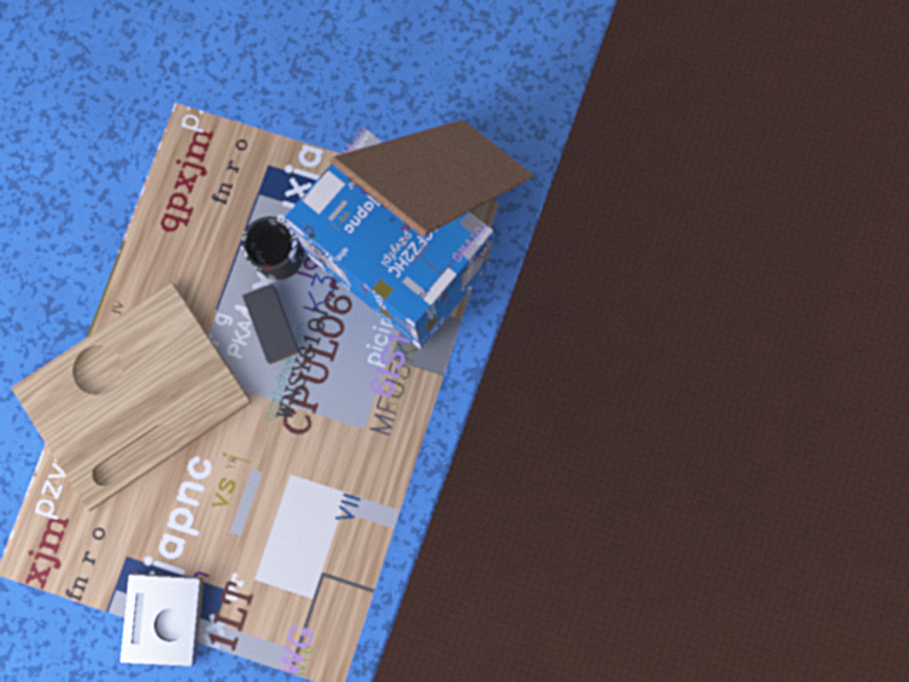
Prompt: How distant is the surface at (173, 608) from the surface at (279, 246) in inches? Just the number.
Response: 11.6

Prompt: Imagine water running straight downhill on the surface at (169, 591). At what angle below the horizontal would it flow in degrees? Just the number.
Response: 0

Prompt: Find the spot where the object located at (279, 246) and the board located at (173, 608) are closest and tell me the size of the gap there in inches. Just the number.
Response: 9.5

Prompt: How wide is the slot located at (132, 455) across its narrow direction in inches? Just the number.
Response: 0.7

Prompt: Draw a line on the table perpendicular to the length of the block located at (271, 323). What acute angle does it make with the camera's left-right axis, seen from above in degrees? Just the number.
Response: 21

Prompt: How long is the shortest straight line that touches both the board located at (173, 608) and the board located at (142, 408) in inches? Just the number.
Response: 2.4

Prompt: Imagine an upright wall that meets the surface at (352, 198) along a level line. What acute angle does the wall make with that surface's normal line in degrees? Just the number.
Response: 0

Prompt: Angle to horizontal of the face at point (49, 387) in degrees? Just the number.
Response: 0

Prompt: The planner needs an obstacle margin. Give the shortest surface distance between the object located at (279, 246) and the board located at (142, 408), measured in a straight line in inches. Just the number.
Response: 2.4

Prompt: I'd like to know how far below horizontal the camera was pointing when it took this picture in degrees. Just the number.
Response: 81

